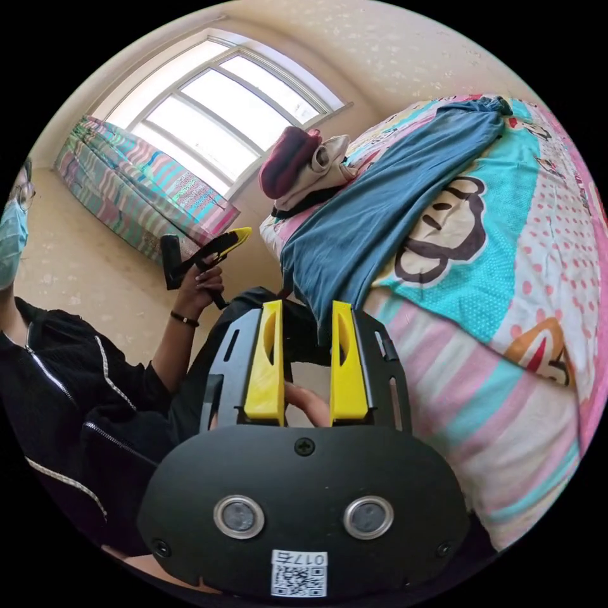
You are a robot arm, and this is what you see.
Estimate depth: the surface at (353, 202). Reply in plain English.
From the viewpoint of this photo, the surface at (353, 202) is 0.301 m away.
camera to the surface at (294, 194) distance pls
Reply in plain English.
Along the camera's viewing axis, the surface at (294, 194) is 0.501 m out.
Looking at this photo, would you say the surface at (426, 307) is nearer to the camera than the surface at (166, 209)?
Yes.
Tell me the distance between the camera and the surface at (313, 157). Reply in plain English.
The camera is separated from the surface at (313, 157) by 0.396 m.
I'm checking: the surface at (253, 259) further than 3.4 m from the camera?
No.
